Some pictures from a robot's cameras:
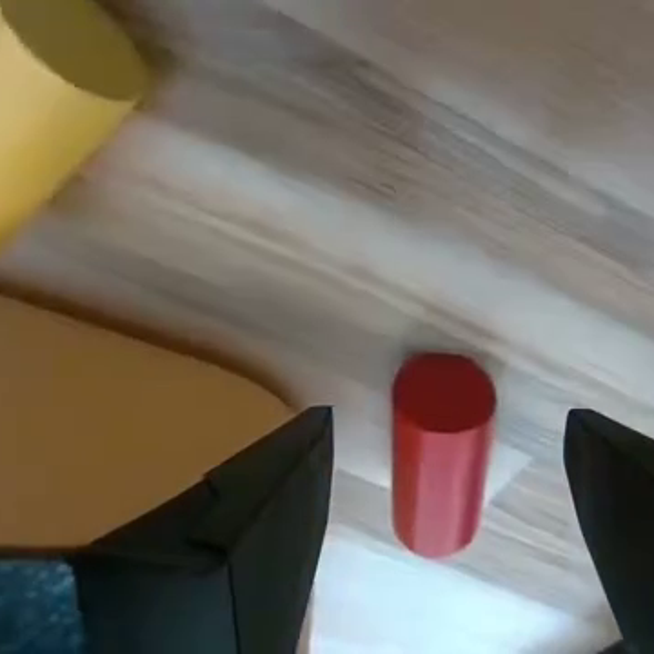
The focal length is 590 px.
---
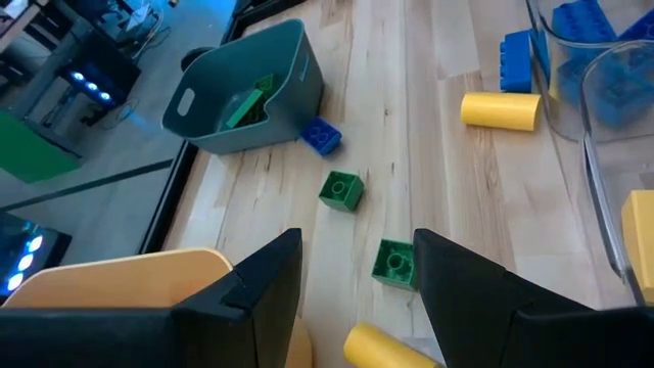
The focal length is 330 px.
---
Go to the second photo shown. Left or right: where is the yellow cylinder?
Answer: right
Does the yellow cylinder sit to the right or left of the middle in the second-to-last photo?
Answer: left
